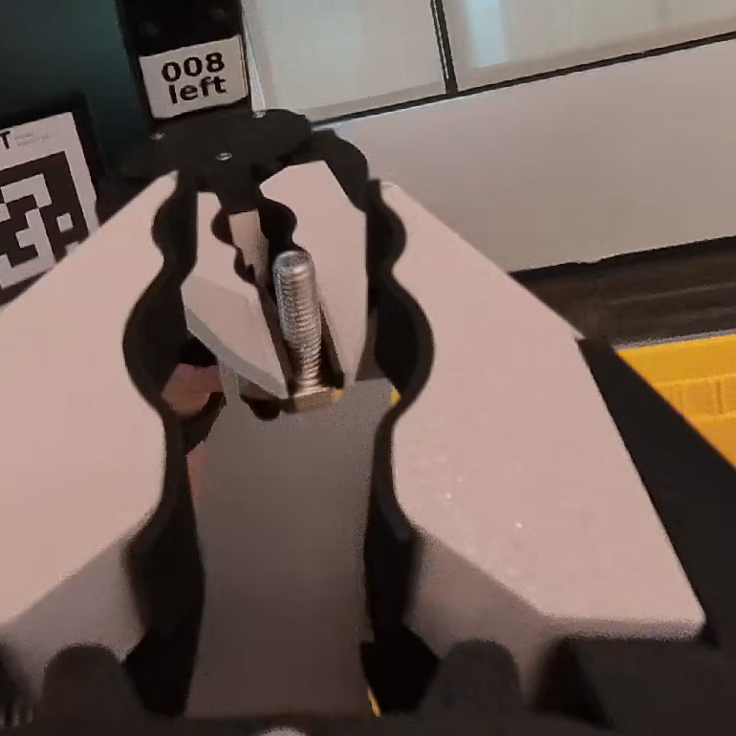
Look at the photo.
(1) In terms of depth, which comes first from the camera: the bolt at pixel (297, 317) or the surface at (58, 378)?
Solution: The surface at (58, 378)
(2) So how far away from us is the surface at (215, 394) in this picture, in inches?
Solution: ~12.7 in
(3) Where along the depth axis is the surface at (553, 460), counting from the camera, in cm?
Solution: ~8.1 cm
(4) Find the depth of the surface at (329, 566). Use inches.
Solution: ~21.9 in
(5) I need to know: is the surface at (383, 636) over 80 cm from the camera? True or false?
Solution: False
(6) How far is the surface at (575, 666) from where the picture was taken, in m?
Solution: ~0.068 m
